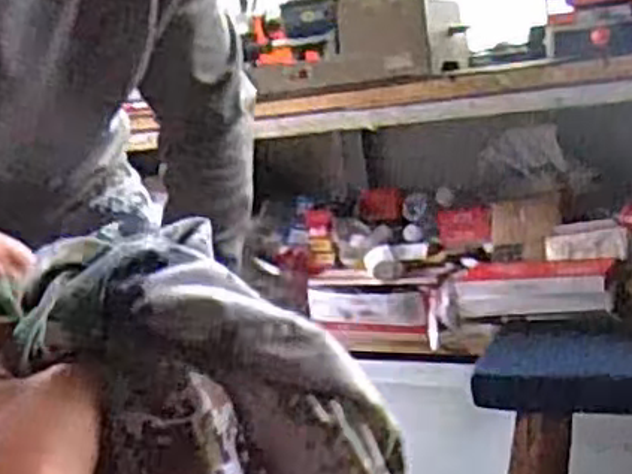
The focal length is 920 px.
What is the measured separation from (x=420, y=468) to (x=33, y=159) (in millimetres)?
795

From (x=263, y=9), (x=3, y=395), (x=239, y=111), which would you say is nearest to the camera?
(x=3, y=395)

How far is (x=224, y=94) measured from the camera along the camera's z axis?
0.980 metres

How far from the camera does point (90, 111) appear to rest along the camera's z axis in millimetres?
976

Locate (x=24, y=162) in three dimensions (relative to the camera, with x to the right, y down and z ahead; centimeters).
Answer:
(-28.9, -7.4, 94.0)

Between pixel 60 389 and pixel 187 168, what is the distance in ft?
2.029

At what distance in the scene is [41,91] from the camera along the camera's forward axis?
919 mm

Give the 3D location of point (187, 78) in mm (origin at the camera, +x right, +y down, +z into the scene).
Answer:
(-133, -164, 965)

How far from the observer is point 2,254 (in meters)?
0.536

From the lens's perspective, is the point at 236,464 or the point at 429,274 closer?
the point at 236,464

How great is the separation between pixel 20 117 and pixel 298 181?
2.455 ft

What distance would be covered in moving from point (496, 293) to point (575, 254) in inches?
4.93

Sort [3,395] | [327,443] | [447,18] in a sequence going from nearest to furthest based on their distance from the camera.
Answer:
1. [3,395]
2. [327,443]
3. [447,18]

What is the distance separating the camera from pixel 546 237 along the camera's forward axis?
1.358 m

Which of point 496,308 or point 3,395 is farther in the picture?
point 496,308

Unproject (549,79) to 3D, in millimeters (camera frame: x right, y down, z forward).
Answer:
(289, -195, 1128)

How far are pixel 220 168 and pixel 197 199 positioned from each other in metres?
0.044

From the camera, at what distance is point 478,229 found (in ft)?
4.698

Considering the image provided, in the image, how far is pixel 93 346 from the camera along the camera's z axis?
415mm

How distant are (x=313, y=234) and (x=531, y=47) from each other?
18.62 inches

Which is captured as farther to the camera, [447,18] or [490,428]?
[490,428]

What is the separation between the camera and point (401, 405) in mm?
1481

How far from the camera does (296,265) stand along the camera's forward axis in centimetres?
160.3
